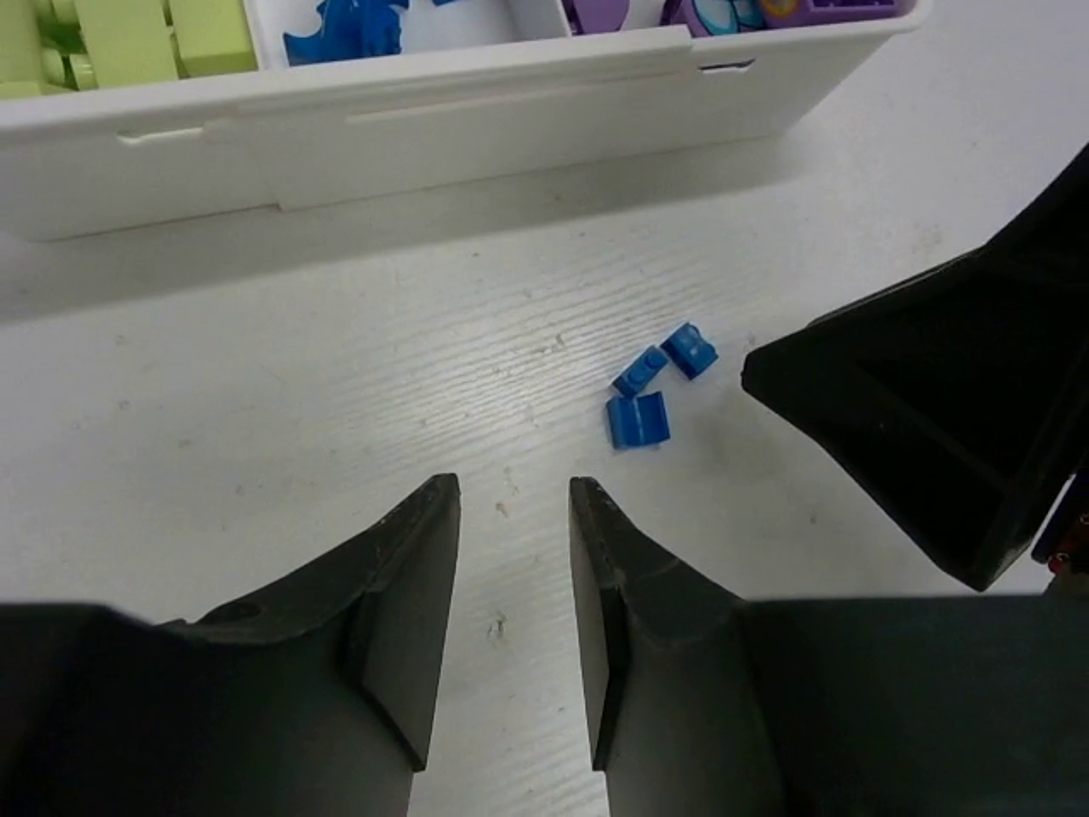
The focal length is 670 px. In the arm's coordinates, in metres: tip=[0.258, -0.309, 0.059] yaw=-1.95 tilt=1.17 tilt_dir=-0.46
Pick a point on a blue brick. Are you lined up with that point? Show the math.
Blue brick: at (652, 361)
Where the gripper would land, going straight down: (495, 518)
Offset right in the image ~ 0.048 m
Offset up in the image ~ 0.049 m
Image right, in the arm's axes = (cos(yaw), sin(yaw)) = (cos(-1.95), sin(-1.95)) = (-0.370, -0.929)
Image up, in the arm's axes = (-sin(yaw), cos(yaw)) = (0.929, -0.370)
Move = offset right * image right + offset up * image up = 0.048 * (-0.370, -0.929) + 0.049 * (0.929, -0.370) = (0.028, -0.063) m
New position = tip + move = (0.258, -0.309) + (0.028, -0.063) = (0.286, -0.372) m
Distance to move = sqrt(0.028**2 + (-0.063)**2) = 0.069 m
Lined up (within 0.02 m)? 0.069 >= 0.02, so no
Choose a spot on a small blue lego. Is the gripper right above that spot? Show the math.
Small blue lego: at (686, 348)
Where the gripper would land, going straight down: (495, 518)
Offset right in the image ~ 0.060 m
Offset up in the image ~ 0.055 m
Image right, in the arm's axes = (cos(yaw), sin(yaw)) = (cos(-1.95), sin(-1.95)) = (-0.370, -0.929)
Image up, in the arm's axes = (-sin(yaw), cos(yaw)) = (0.929, -0.370)
Move = offset right * image right + offset up * image up = 0.060 * (-0.370, -0.929) + 0.055 * (0.929, -0.370) = (0.029, -0.076) m
New position = tip + move = (0.258, -0.309) + (0.029, -0.076) = (0.287, -0.385) m
Distance to move = sqrt(0.029**2 + (-0.076)**2) = 0.081 m
Lined up (within 0.02 m)? 0.081 >= 0.02, so no
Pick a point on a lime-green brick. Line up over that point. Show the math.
Lime-green brick: at (210, 26)
Where the gripper would land, going straight down: (495, 518)
Offset right in the image ~ -0.083 m
Offset up in the image ~ 0.123 m
Image right, in the arm's axes = (cos(yaw), sin(yaw)) = (cos(-1.95), sin(-1.95)) = (-0.370, -0.929)
Image up, in the arm's axes = (-sin(yaw), cos(yaw)) = (0.929, -0.370)
Move = offset right * image right + offset up * image up = -0.083 * (-0.370, -0.929) + 0.123 * (0.929, -0.370) = (0.145, 0.032) m
New position = tip + move = (0.258, -0.309) + (0.145, 0.032) = (0.403, -0.277) m
Distance to move = sqrt(0.145**2 + 0.032**2) = 0.148 m
Lined up before the move (within 0.02 m)? 0.148 >= 0.02, so no
